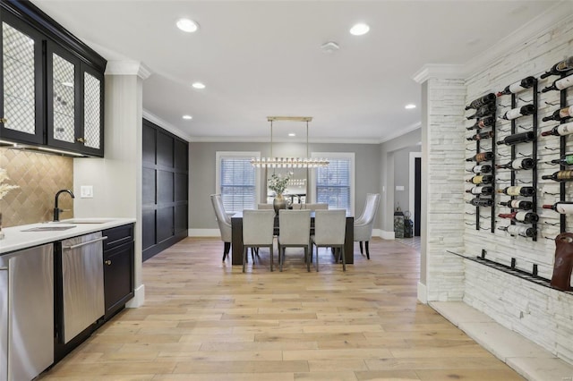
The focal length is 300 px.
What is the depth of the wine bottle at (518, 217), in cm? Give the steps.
Endpoints: (498, 216), (538, 216)
Actual span ~ 30.6 cm
Apparent span = 538 - 498 = 40 px
Depth = focal length * actual span / apparent span = 300 * 30.6 / 40 = 229.5 cm
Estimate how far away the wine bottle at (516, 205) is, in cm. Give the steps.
Endpoints: (499, 203), (533, 206)
Actual span ~ 27.2 cm
Apparent span = sqrt((533 - 499)**2 + (206 - 203)**2) = 34 px
Depth = focal length * actual span / apparent span = 300 * 27.2 / 34 = 240.0 cm
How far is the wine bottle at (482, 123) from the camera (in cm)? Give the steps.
Endpoints: (466, 127), (494, 120)
Actual span ~ 26.3 cm
Apparent span = sqrt((494 - 466)**2 + (127 - 120)**2) = 29 px
Depth = focal length * actual span / apparent span = 300 * 26.3 / 29 = 272.1 cm
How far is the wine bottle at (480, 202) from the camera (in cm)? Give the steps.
Endpoints: (468, 201), (492, 203)
Actual span ~ 21.8 cm
Apparent span = sqrt((492 - 468)**2 + (203 - 201)**2) = 24 px
Depth = focal length * actual span / apparent span = 300 * 21.8 / 24 = 272.5 cm
